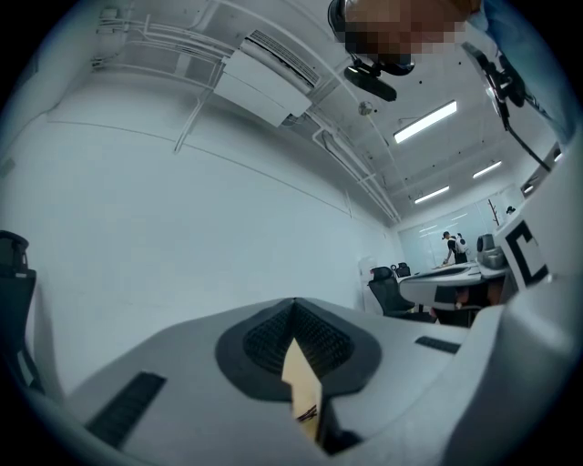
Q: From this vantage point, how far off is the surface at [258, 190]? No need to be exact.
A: 115 cm
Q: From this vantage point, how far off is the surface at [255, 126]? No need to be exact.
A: 142 cm
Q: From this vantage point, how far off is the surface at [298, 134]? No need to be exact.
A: 188 cm
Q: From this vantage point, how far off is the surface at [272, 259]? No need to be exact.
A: 103 cm
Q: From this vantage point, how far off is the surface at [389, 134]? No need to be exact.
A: 207 cm
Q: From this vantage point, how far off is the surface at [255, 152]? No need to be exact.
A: 127 cm
